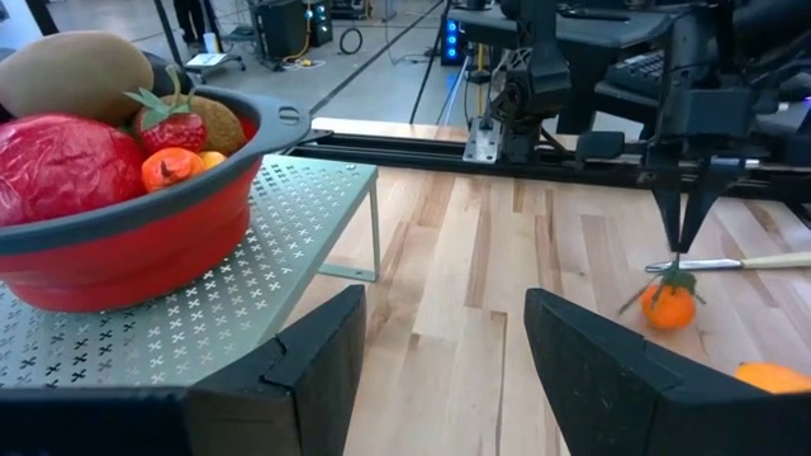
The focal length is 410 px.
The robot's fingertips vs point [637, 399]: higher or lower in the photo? The robot's fingertips are higher in the photo.
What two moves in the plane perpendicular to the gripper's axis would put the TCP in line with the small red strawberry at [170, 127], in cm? Move the gripper 13.2 cm to the left and 3.5 cm up.
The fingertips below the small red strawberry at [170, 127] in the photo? Yes.
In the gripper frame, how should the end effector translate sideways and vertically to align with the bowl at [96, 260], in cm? The in-plane displacement from the gripper axis to the bowl at [96, 260] amounts to 15.6 cm to the left and 2.2 cm down.
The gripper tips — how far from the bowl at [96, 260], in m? Estimated at 0.175 m.
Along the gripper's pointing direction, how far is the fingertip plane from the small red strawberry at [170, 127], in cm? 11.5 cm.
